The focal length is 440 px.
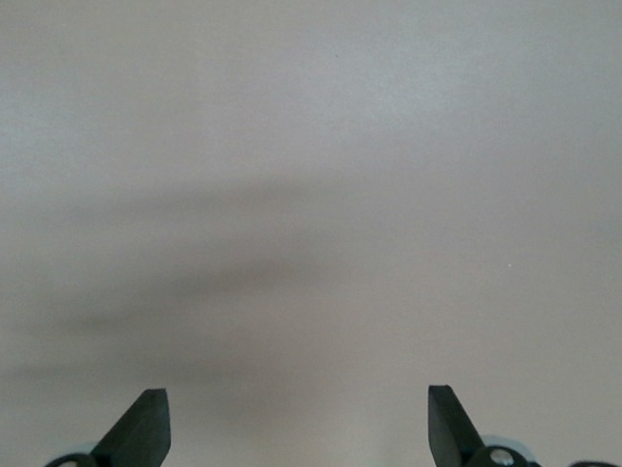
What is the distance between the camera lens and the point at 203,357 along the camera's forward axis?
596 millimetres

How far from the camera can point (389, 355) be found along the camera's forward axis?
58.9 cm

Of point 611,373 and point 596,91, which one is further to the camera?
point 611,373

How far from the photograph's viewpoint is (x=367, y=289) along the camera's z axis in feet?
1.86

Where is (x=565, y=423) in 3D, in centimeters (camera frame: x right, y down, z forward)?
(36.1, 26.9, 60.5)

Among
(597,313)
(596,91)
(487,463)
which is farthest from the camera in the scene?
(597,313)

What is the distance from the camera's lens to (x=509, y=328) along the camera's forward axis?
0.57 m

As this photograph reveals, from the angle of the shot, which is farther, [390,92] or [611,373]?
[611,373]

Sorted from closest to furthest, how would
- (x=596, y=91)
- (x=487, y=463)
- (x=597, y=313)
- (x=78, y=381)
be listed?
(x=487, y=463) < (x=596, y=91) < (x=597, y=313) < (x=78, y=381)

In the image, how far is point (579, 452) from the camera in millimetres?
615

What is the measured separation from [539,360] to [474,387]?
95 mm

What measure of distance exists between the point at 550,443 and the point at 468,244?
32.8 centimetres

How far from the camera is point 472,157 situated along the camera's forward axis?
527mm

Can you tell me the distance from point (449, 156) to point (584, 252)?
0.719 feet

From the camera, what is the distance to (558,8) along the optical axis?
1.593ft

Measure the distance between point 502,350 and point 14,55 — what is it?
704 millimetres

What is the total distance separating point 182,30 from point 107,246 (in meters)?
0.28

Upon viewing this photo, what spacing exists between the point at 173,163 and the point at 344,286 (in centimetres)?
26.1

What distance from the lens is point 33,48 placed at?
0.51m

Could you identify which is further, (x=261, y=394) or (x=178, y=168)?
(x=261, y=394)

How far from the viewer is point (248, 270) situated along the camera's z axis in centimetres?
56.7

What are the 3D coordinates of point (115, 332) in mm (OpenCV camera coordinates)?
(-258, 131, 591)

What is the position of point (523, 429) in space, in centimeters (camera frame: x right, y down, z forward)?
(30.2, 27.9, 60.9)
